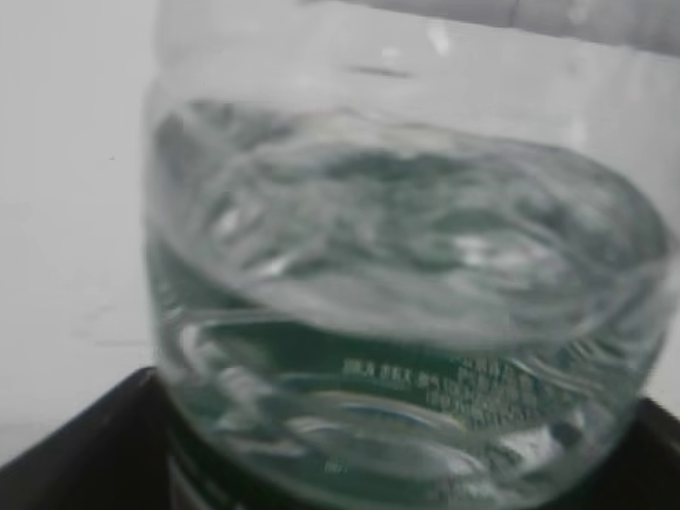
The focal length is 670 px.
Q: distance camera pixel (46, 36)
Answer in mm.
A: ~395 mm.
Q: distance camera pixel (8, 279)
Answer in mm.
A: ~224 mm.
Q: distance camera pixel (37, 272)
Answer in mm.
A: ~228 mm.
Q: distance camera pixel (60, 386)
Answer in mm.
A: ~190 mm.
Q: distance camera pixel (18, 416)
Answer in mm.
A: ~180 mm.
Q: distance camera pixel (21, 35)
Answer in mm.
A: ~392 mm.
